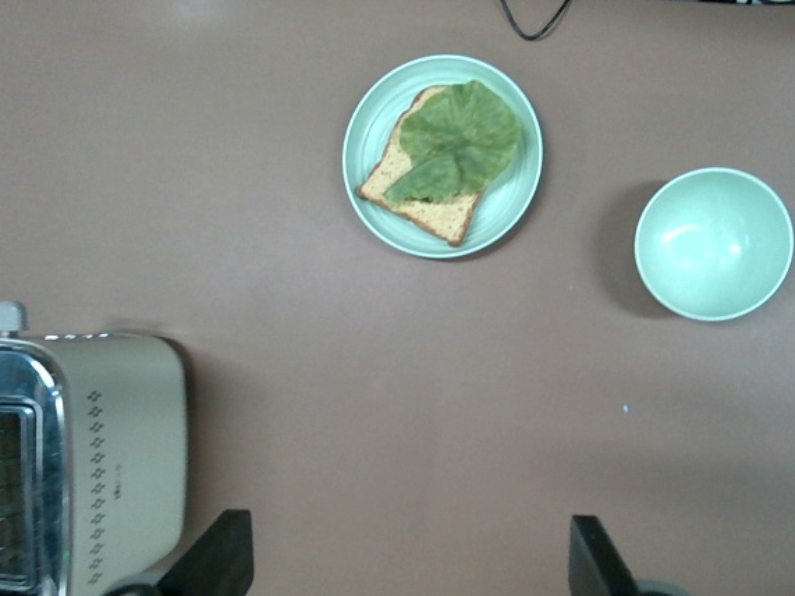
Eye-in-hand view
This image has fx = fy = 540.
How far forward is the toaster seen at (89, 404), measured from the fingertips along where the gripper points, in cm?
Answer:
Around 28.3 centimeters
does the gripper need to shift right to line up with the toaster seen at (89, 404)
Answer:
Nope
